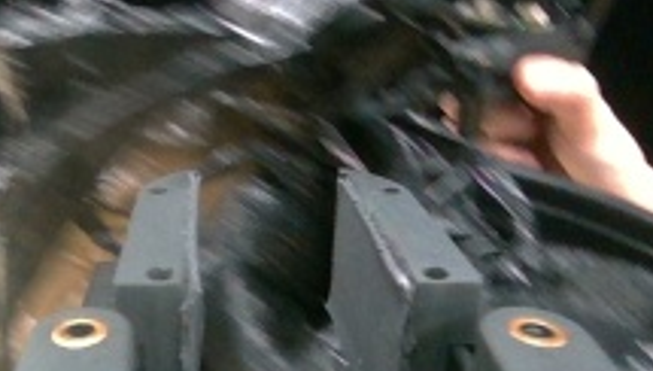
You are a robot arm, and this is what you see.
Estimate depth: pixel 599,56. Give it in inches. approximately 48.6 inches
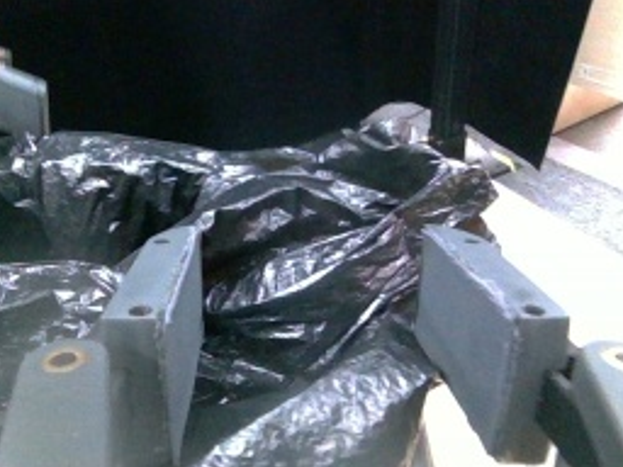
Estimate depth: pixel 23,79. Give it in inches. approximately 8.0 inches
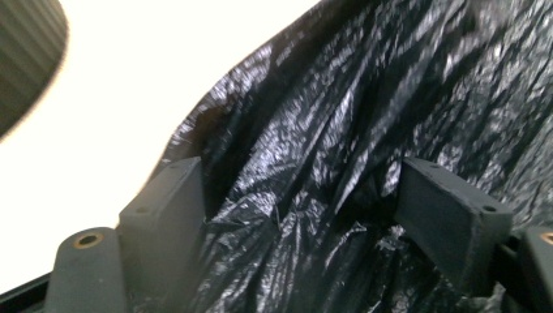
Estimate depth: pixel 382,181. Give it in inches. approximately 5.1 inches
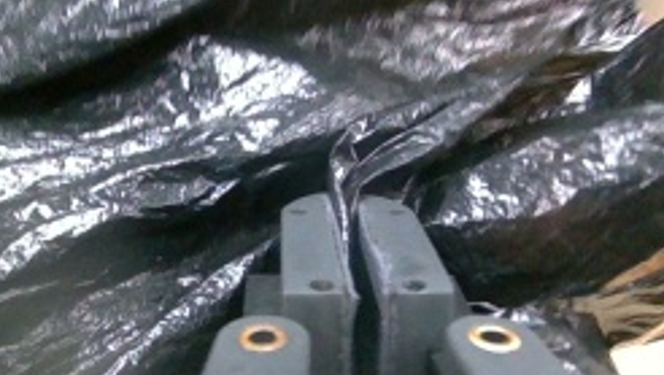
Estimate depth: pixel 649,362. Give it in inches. approximately 17.0 inches
